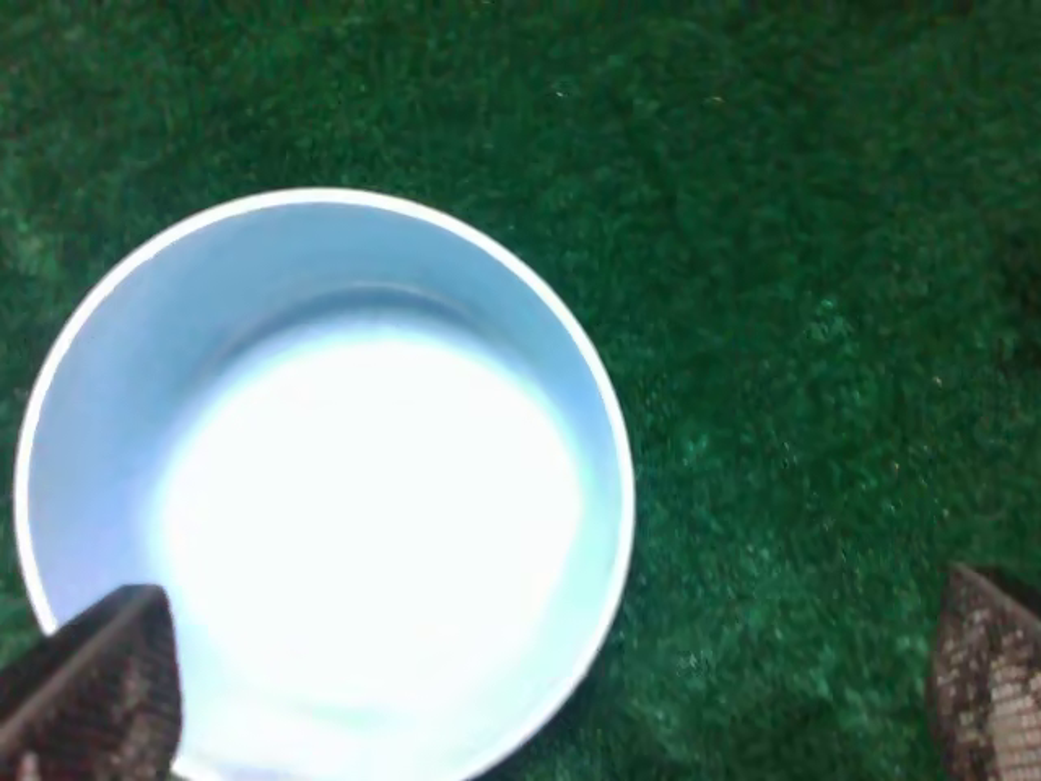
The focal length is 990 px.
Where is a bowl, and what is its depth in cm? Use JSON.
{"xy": [322, 418], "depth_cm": 23.8}
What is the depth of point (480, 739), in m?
0.194
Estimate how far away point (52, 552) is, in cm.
19.7
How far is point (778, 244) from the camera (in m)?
0.242
